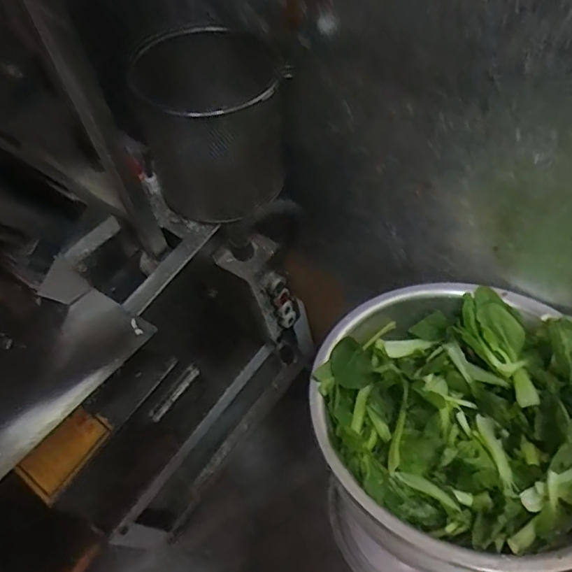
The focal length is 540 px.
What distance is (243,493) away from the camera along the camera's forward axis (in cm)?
110.1

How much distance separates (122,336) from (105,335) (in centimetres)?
2.3

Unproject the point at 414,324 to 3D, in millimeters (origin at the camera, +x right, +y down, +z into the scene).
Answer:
(162, 49, 676)

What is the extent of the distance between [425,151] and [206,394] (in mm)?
493

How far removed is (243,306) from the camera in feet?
2.548

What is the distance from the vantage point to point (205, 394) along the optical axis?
33.32 inches

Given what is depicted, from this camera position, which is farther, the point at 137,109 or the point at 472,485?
the point at 137,109

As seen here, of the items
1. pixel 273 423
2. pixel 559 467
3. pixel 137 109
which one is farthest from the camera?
pixel 273 423

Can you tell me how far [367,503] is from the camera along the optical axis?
1.612 feet

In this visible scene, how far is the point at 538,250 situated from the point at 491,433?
208 millimetres

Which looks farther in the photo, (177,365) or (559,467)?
(177,365)

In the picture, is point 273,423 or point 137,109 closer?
point 137,109

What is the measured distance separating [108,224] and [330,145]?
0.971 ft

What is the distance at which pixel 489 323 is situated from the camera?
0.650m

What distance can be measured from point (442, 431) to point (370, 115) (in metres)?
0.366

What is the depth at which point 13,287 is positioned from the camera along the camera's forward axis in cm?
61.4

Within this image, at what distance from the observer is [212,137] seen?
0.610 metres

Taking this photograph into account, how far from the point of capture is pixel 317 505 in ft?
3.509

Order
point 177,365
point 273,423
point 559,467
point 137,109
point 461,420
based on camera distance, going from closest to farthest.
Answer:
point 559,467, point 461,420, point 137,109, point 177,365, point 273,423

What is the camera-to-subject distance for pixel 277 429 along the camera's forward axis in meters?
1.095

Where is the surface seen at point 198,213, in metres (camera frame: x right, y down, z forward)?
(-0.117, -0.097, 0.715)

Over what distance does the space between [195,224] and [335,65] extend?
0.253 metres

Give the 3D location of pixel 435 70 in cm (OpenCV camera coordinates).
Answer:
(14.7, -21.2, 52.7)
